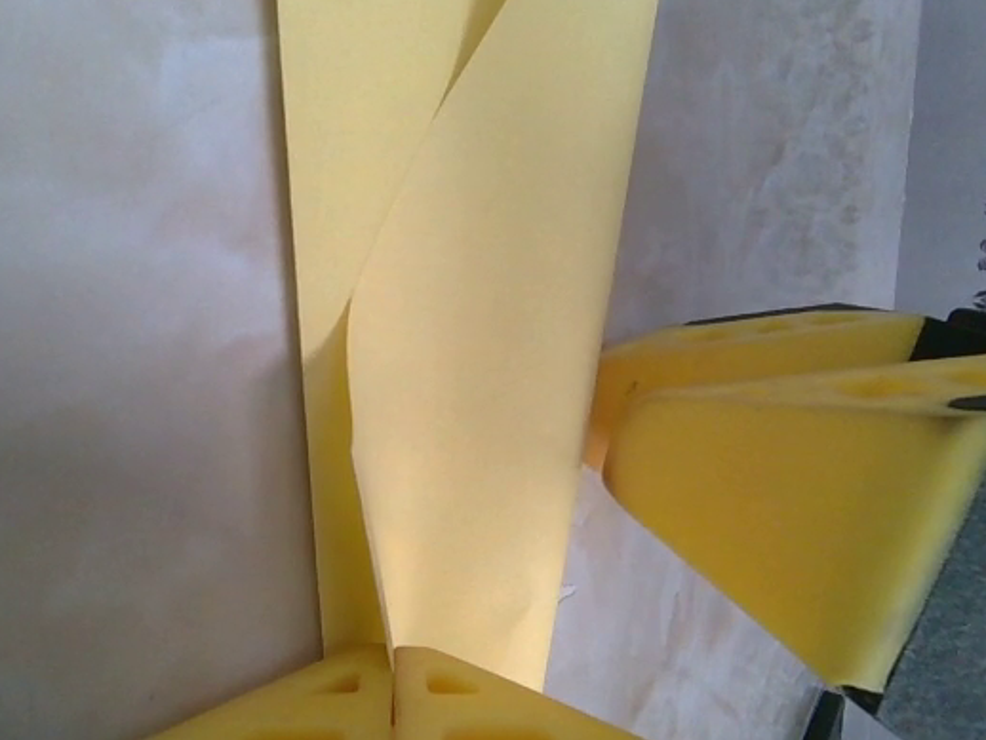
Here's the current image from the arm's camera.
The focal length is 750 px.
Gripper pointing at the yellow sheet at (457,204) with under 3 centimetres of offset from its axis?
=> no
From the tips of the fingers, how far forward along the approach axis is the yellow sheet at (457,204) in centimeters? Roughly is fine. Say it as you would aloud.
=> three centimetres
